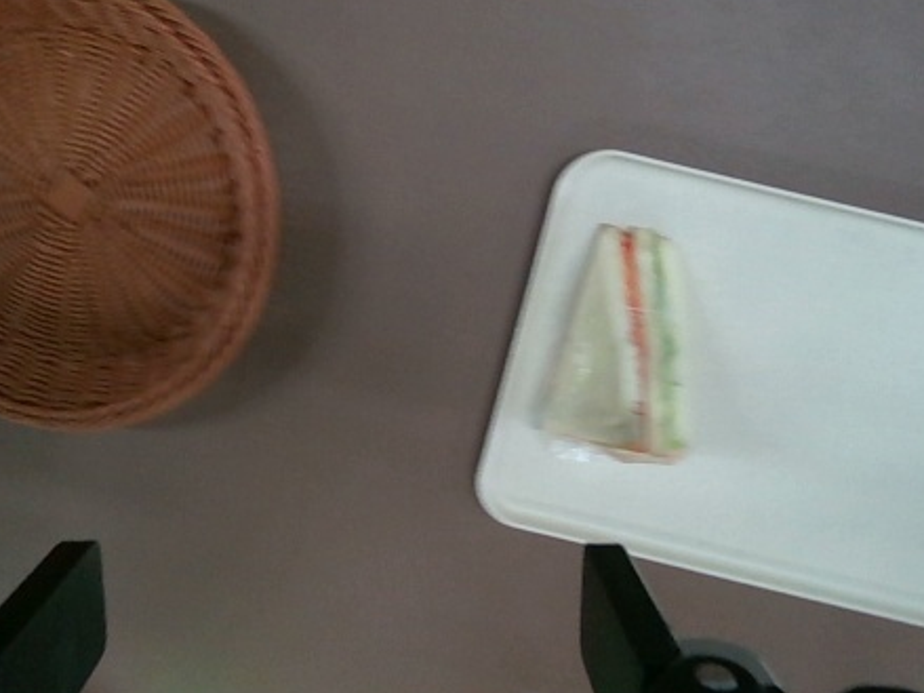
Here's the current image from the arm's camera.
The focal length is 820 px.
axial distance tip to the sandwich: 36.6 cm.
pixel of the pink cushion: Pink cushion not visible.
